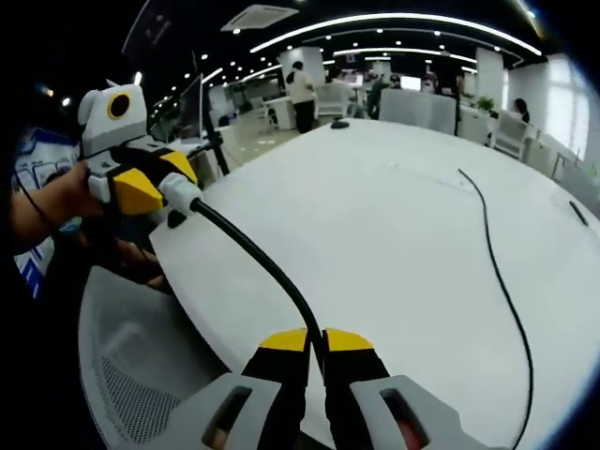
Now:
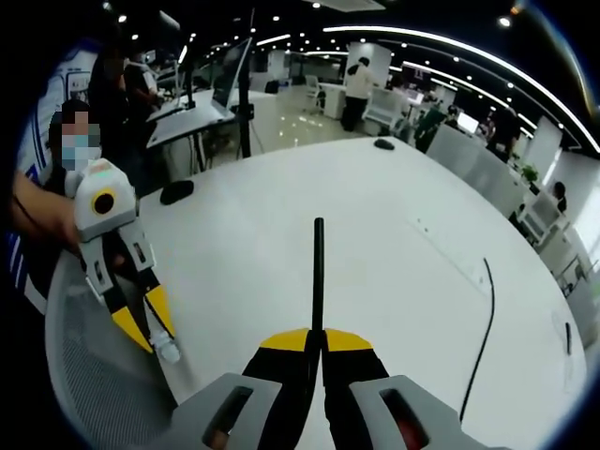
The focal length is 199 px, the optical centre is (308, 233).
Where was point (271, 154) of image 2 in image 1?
[248, 164]
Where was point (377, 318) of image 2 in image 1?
[383, 229]
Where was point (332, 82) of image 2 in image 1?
[275, 97]
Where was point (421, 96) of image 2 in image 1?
[360, 77]
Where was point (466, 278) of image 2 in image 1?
[448, 186]
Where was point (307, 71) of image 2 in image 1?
[250, 96]
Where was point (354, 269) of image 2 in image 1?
[349, 205]
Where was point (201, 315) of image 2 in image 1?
[235, 282]
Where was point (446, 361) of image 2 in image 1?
[463, 243]
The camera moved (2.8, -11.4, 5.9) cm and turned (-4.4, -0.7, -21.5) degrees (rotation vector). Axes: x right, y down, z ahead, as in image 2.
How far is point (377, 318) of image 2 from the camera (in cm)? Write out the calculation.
Same point in image 1: (383, 229)
Lens distortion: too large to triangulate
Depth by eye ≈ 27.7 cm
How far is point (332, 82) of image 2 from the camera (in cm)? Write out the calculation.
Same point in image 1: (275, 97)
Lens distortion: too large to triangulate
Depth by eye ≈ 432.0 cm
